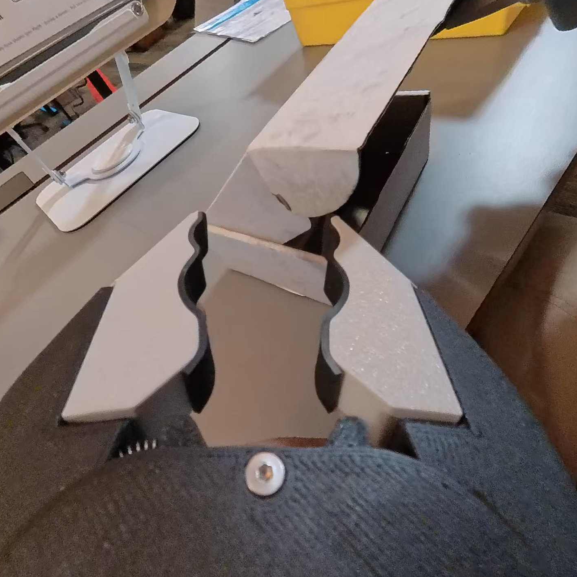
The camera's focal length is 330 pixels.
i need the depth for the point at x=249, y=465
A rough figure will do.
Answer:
5 cm.
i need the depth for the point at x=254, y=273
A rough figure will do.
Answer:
23 cm.
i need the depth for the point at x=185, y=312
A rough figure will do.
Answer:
8 cm.
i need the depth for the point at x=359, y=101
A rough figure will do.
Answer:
12 cm.
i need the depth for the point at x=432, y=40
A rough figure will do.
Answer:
35 cm.
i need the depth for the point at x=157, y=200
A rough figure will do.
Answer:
35 cm.
